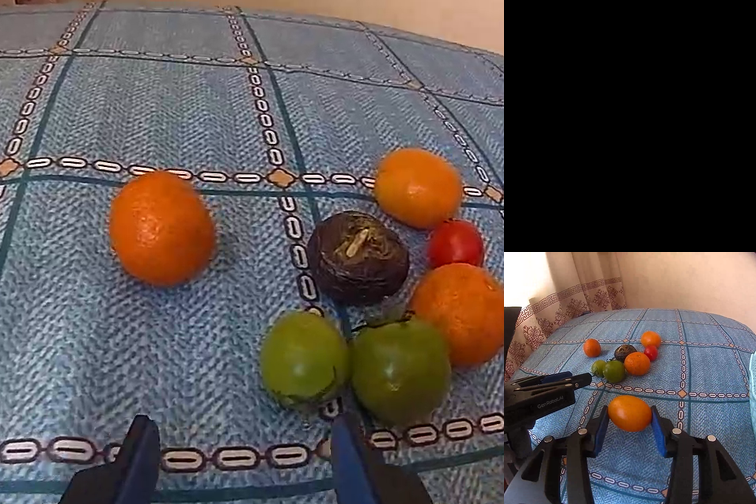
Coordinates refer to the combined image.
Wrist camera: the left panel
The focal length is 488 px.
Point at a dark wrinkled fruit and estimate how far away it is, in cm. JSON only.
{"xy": [357, 257], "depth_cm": 17.0}
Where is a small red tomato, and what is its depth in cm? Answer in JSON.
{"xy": [457, 245], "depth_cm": 18.4}
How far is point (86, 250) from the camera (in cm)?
17.5
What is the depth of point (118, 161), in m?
0.210
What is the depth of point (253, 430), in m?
0.144
